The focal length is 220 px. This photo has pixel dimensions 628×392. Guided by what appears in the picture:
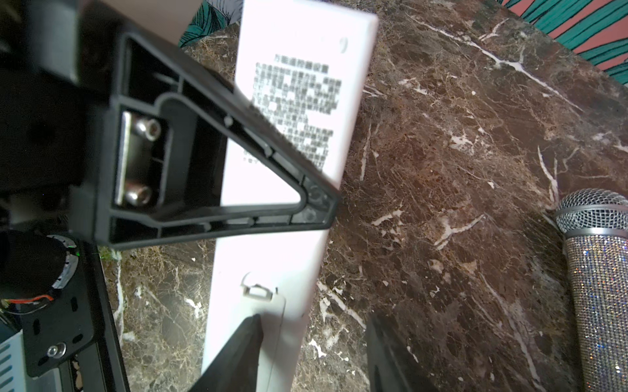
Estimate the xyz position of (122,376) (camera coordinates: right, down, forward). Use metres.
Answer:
(-0.195, 0.167, 0.225)

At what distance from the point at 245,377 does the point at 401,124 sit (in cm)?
31.8

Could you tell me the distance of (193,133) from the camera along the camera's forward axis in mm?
80

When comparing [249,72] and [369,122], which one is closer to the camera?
[249,72]

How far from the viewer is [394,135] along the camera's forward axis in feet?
0.99

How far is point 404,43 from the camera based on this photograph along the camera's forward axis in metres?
0.36

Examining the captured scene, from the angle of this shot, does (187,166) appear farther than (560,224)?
No

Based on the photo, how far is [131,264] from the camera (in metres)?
0.26

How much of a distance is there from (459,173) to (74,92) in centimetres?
33.2

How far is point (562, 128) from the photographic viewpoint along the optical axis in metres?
0.29

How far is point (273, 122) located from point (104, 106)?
0.160 ft

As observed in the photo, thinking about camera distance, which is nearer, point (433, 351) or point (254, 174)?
point (254, 174)

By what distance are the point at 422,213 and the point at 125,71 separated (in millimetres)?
277

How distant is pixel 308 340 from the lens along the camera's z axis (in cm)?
22.5

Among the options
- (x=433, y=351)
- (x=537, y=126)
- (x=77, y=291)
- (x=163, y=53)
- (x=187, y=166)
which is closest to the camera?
(x=163, y=53)

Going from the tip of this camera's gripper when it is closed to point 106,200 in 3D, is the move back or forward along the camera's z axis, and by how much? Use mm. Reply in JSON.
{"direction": "back", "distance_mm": 26}

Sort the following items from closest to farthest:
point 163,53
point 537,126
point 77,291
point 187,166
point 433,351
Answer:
point 163,53 → point 187,166 → point 433,351 → point 77,291 → point 537,126

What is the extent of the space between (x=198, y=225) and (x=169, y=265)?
22.7 cm

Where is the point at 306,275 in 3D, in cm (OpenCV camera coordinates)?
(-0.2, 2.9, 9.5)

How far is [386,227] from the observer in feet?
0.85

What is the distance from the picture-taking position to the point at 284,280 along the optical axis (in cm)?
9.5

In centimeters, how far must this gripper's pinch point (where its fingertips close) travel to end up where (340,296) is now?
15.3

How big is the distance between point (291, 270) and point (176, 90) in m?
0.07

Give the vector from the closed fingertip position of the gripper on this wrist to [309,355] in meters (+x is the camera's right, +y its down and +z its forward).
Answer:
(0.000, 0.093, 0.127)

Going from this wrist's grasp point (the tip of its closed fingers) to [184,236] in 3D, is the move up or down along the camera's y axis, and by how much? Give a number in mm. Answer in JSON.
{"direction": "up", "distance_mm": 39}

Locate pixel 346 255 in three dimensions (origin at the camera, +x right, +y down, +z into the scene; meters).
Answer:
(0.040, 0.057, 0.252)

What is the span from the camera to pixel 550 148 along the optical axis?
0.28m
